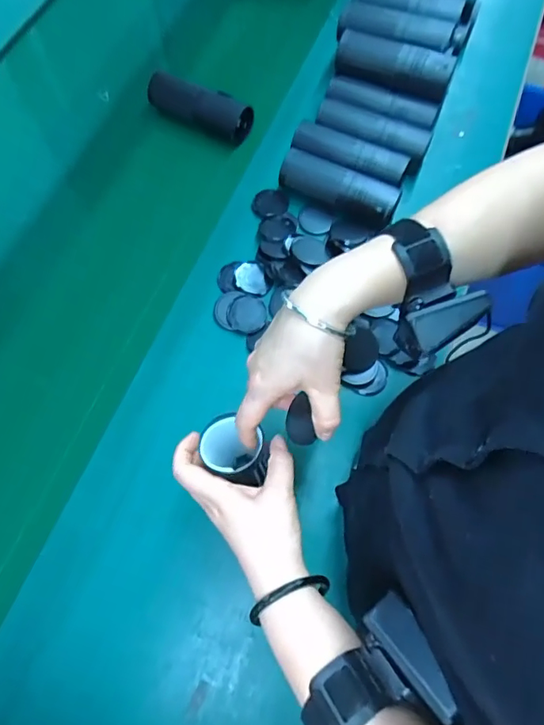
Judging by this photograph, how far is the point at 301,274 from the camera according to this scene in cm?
59.6

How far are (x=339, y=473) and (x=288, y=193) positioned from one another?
39.1 cm

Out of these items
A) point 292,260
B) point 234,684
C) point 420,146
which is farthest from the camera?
point 420,146

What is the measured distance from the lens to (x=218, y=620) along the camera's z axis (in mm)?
500

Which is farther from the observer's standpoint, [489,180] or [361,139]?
[361,139]

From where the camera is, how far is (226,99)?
2.296 feet

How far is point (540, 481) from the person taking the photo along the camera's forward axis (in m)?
0.181

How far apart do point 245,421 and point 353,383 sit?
23.1 centimetres

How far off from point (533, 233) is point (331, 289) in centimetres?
15.1

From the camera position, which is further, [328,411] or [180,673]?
[180,673]

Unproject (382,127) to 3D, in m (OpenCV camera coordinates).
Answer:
(0.154, -0.329, 0.664)

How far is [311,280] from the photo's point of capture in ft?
1.161

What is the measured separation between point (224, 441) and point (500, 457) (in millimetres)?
259

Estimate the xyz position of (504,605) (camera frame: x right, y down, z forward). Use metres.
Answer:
(0.080, 0.083, 0.172)

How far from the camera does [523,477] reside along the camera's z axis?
0.188 metres

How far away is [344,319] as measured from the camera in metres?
0.340

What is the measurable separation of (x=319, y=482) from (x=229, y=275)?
0.282 metres

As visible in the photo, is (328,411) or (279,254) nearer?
(328,411)

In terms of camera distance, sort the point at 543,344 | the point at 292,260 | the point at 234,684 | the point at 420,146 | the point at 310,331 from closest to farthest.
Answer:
the point at 543,344
the point at 310,331
the point at 234,684
the point at 292,260
the point at 420,146

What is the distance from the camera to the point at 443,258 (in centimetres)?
33.8

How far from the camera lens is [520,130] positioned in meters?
1.313

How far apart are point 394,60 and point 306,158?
19.0 cm

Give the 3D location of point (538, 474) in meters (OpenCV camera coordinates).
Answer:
(0.098, 0.041, 0.182)
